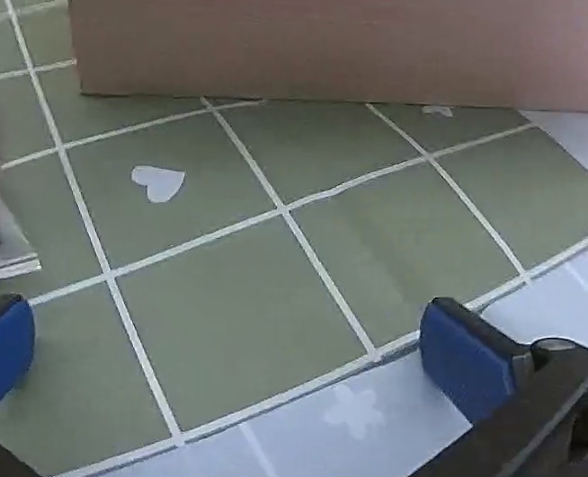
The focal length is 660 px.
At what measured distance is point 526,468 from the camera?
0.07 meters

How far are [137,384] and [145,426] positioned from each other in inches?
0.42

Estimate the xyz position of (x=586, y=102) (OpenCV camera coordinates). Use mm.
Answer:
(106, -46, 222)

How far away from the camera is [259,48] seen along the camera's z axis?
0.658 feet

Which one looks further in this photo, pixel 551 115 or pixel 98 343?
pixel 551 115

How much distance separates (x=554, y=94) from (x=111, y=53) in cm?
15.1

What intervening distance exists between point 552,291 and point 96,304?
0.12 meters

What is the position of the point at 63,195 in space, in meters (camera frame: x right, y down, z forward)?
(-0.065, -0.011, 0.182)

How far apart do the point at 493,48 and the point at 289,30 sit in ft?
0.22

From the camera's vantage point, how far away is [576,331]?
0.551ft

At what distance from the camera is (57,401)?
0.14 m

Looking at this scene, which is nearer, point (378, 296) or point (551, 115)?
point (378, 296)

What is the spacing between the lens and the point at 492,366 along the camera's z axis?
0.345ft

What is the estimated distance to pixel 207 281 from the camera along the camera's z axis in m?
0.17

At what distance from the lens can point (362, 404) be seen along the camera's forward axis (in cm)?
15.2

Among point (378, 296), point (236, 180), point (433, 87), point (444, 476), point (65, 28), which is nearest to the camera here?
point (444, 476)

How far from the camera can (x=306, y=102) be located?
21.5 cm

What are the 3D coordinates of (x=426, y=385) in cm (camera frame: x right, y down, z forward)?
(3.2, 3.6, 15.6)

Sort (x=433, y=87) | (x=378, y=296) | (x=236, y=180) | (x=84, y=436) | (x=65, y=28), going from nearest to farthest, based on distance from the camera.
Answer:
1. (x=84, y=436)
2. (x=378, y=296)
3. (x=236, y=180)
4. (x=433, y=87)
5. (x=65, y=28)

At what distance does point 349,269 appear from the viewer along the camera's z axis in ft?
0.57

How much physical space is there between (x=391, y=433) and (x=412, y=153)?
0.298 feet

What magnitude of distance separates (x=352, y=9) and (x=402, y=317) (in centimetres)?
9.2

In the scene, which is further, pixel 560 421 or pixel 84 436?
pixel 84 436
